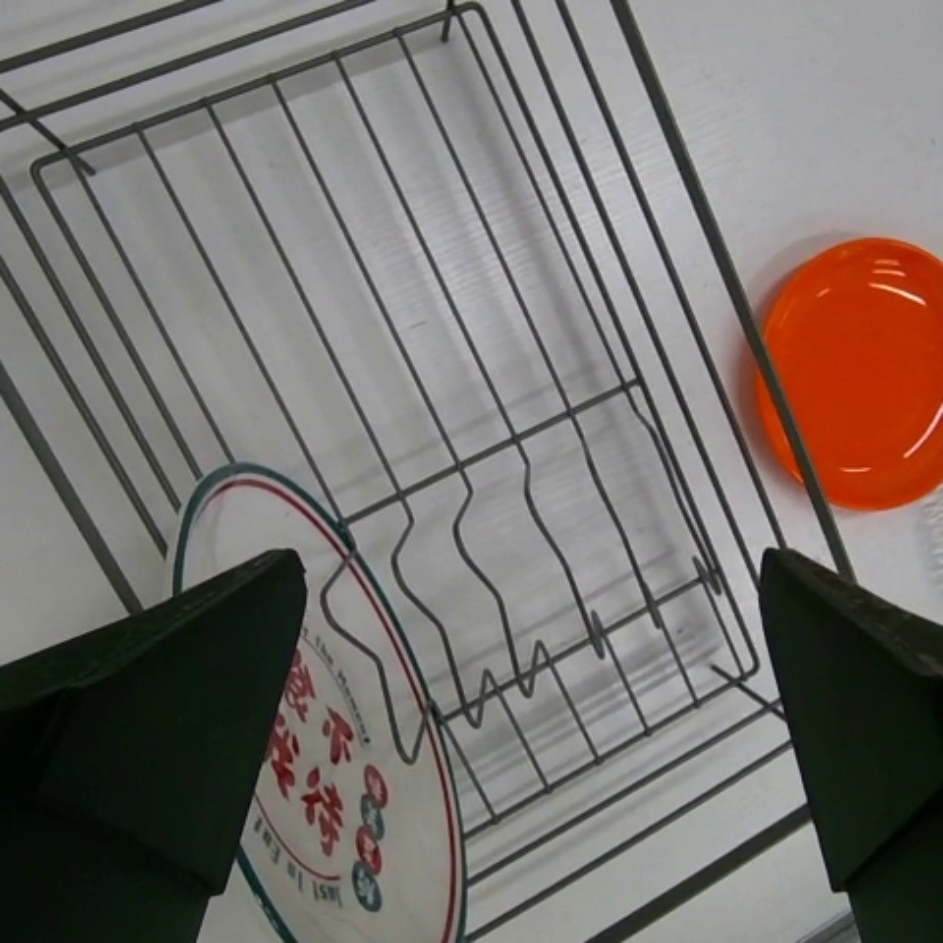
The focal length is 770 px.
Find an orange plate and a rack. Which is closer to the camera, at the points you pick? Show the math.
Orange plate: at (875, 334), depth ~ 43.8 cm
Rack: at (374, 266), depth ~ 37.2 cm
Depths: 37.2 < 43.8
Closer to the camera: rack
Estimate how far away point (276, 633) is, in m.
0.135
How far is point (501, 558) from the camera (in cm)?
39.9
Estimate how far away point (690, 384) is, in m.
0.417
